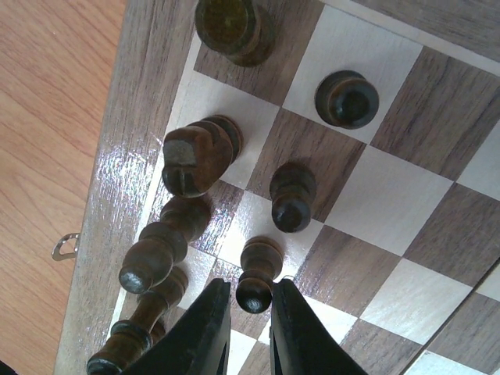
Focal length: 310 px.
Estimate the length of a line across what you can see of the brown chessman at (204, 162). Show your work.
Physical size ≈ 1.6 cm
Edges: (189, 125), (213, 184)
Size in the image = √((213 − 189)² + (184 − 125)²) = 64 px
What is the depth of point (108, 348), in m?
0.087
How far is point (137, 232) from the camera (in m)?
0.119
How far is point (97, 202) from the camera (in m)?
0.117
